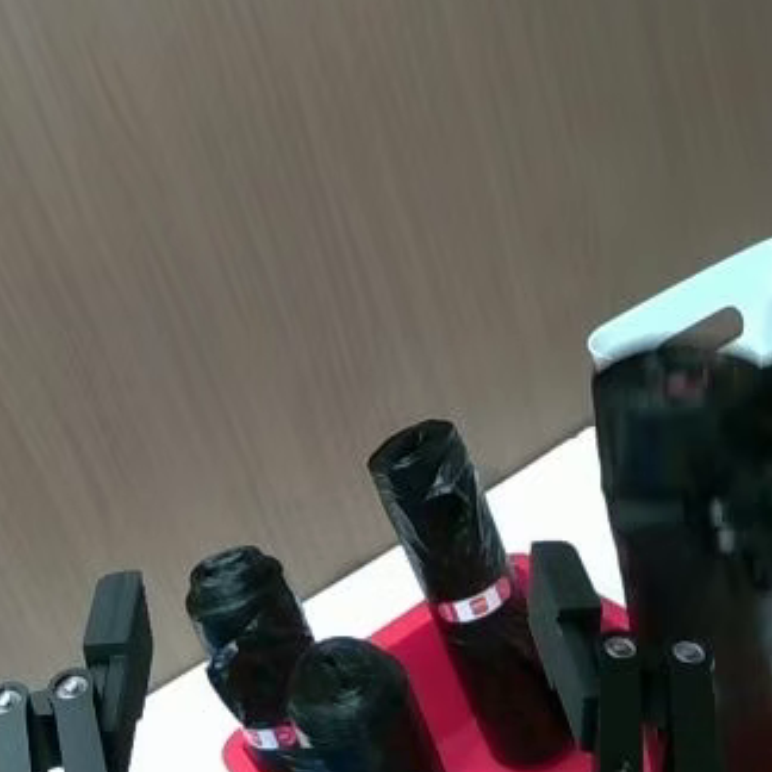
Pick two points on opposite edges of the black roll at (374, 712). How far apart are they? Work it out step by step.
True size ≈ 3.5 cm
Opposite edges: (305, 739), (414, 697)
Size in pixels = √((414 - 305)² + (739 - 697)²) = 117 px
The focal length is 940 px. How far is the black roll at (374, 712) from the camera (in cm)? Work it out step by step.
Depth = focal length · true size / size in pixels = 940 · 3.5 / 117 = 28.1 cm
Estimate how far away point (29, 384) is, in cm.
52.3
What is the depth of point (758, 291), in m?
0.625
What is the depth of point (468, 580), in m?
0.408
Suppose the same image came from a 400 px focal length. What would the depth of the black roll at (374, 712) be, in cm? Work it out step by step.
Depth = focal length · true size / size in pixels = 400 · 3.5 / 117 = 12.0 cm
